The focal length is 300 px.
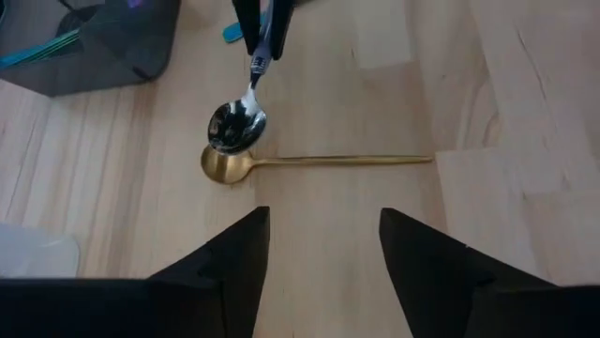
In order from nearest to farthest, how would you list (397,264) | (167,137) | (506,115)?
(397,264), (506,115), (167,137)

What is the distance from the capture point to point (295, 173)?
0.777 ft

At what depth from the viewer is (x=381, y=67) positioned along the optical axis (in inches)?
9.62

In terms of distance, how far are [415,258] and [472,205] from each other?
143 millimetres

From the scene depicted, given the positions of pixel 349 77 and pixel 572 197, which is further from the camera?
pixel 349 77

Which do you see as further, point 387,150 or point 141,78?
point 141,78

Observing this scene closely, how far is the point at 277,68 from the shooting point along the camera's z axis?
0.271 meters

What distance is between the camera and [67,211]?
28.6 cm

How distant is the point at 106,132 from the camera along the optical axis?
303 millimetres

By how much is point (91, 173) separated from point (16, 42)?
8.99 inches

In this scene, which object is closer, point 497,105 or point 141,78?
point 497,105

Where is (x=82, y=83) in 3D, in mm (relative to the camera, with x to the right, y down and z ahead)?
(-228, -92, 312)

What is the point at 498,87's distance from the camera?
0.705ft

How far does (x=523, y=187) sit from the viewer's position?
7.60 inches

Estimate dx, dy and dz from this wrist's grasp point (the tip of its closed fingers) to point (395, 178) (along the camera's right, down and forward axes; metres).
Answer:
(0.056, -0.014, 0.106)

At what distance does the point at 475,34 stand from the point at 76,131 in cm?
38.4

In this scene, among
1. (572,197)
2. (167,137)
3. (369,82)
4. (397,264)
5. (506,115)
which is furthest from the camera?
(167,137)

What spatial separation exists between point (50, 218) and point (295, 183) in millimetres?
246

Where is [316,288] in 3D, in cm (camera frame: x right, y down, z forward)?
(1.0, 8.0, 20.9)

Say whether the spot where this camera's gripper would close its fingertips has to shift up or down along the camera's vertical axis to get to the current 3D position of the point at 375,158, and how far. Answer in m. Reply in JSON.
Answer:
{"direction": "up", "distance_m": 0.029}

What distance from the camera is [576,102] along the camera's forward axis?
0.653ft

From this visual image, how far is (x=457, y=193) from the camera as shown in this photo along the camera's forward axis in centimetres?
20.2

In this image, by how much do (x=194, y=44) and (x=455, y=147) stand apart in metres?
0.262

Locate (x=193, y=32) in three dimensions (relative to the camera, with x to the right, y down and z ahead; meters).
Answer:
(-0.113, -0.145, 0.313)

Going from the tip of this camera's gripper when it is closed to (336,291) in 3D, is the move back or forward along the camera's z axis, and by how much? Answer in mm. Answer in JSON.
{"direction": "forward", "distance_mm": 96}

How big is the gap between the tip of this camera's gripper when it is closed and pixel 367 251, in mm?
109

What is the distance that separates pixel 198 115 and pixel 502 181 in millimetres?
247
